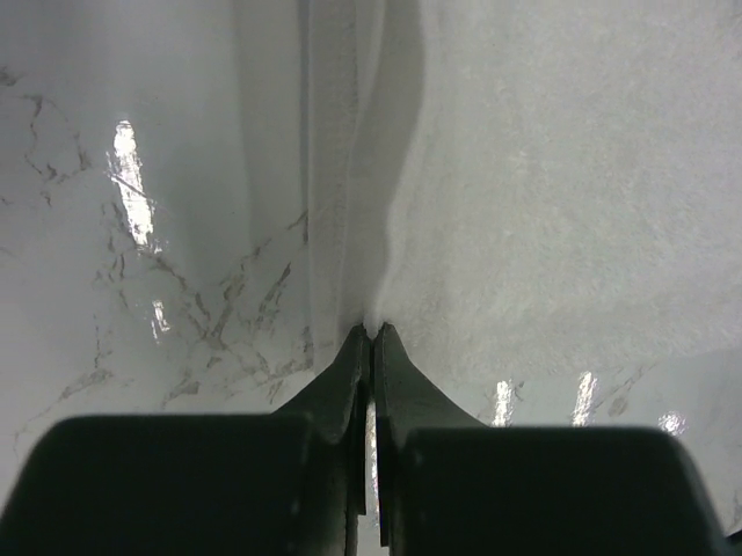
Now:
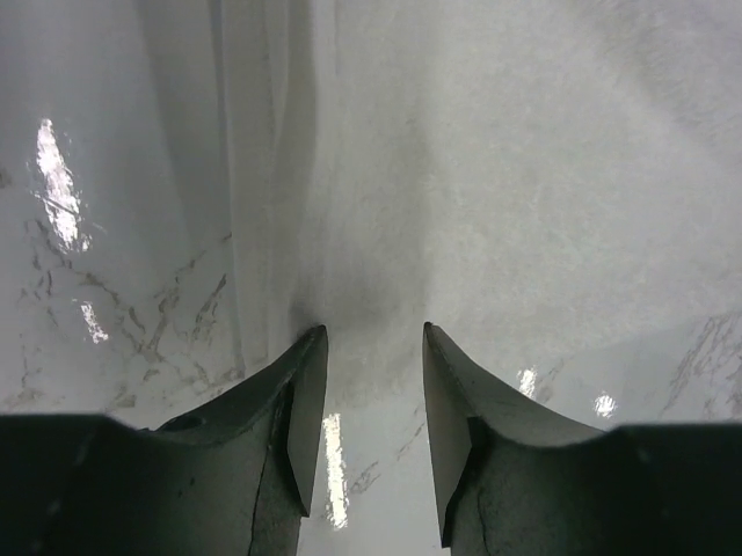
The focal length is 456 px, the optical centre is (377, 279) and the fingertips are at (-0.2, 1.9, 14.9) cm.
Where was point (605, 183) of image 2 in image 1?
[711, 170]
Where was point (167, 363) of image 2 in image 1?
[230, 351]
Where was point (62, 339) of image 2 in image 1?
[131, 323]
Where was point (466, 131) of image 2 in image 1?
[562, 103]
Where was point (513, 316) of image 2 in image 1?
[587, 311]
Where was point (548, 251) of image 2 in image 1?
[639, 243]
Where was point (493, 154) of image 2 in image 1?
[589, 131]
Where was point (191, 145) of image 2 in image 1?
[266, 129]
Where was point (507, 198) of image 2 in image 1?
[599, 181]
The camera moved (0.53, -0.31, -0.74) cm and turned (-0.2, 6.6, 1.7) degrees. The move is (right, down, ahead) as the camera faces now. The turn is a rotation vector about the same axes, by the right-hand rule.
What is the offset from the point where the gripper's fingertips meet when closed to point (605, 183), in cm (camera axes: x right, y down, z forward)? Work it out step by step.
Same point in image 1: (711, 170)
Lens distortion: too large to triangulate
Estimated depth ≈ 20.4 cm
Right of the camera = (x − centre x) × depth ÷ focal length = (605 − 377) × 20.4 ÷ 456 = 10.2 cm
Down from the camera = (y − centre y) × depth ÷ focal length = (183 − 279) × 20.4 ÷ 456 = -4.3 cm
From the fingertips = (right, down, depth) − fingertips = (10.2, -4.3, 20.4) − (-0.2, 1.9, 14.9) = (10.4, -6.2, 5.5) cm
Would closing now pinch that exact spot? no
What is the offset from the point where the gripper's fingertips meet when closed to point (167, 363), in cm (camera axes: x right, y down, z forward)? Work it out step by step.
Same point in image 1: (230, 351)
Lens distortion: small
With the camera's turn undone = (230, 351) rotated by (0.2, -6.6, -1.7) degrees = (172, 358)
Disparity in x = 172 − 167 = 5 px, too small to triangulate
Estimated depth ≈ 15.5 cm
Right of the camera = (x − centre x) × depth ÷ focal length = (167 − 377) × 15.5 ÷ 456 = -7.1 cm
Down from the camera = (y − centre y) × depth ÷ focal length = (363 − 279) × 15.5 ÷ 456 = 2.9 cm
From the fingertips = (right, down, depth) − fingertips = (-7.1, 2.9, 15.5) − (-0.2, 1.9, 14.9) = (-6.9, 1.0, 0.6) cm
Would closing now pinch that exact spot? no
